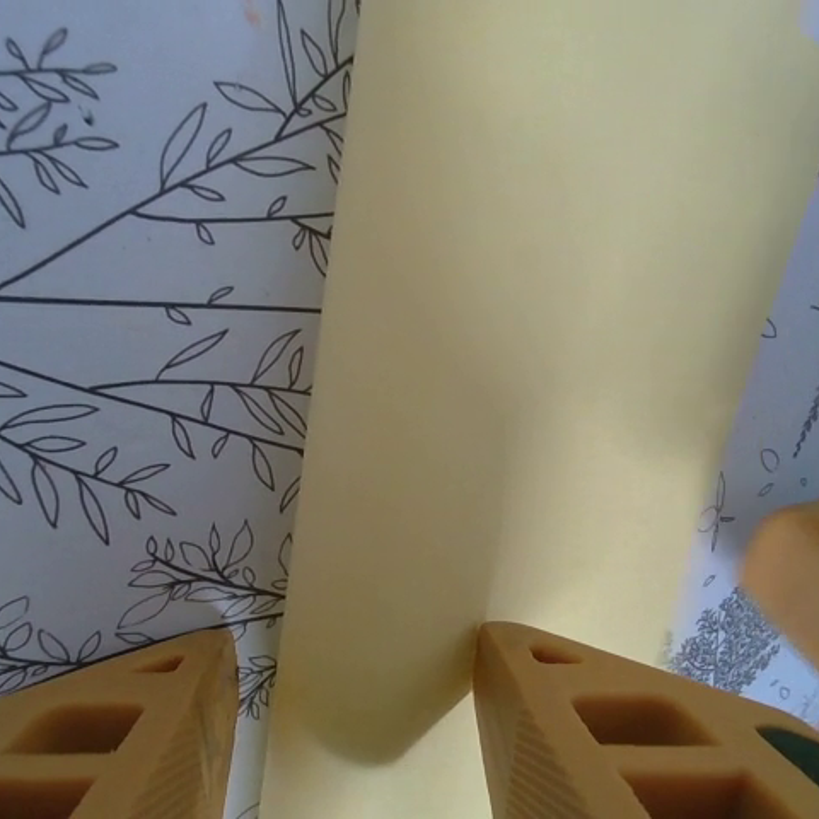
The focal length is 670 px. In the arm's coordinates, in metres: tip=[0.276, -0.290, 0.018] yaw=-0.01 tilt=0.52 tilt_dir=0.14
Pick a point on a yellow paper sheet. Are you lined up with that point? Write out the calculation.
Yellow paper sheet: at (579, 178)
Going straight down, the gripper lands at: (335, 634)
Offset right in the image ≈ 0.041 m
Offset up in the image ≈ 0.061 m
Image right, in the arm's axes = (cos(yaw), sin(yaw)) = (cos(-0.01), sin(-0.01)) = (1.000, -0.010)
Image up, in the arm's axes = (-sin(yaw), cos(yaw)) = (0.010, 1.000)
Move = offset right × image right + offset up × image up = 0.041 × (1.000, -0.010) + 0.061 × (0.010, 1.000) = (0.042, 0.061) m
Target = tip + move = (0.276, -0.290) + (0.042, 0.061) = (0.318, -0.229) m
Distance to move = √(0.042² + 0.061²) = 0.074 m
Lined up (within 0.02 m)? 0.074 ≥ 0.02, so no
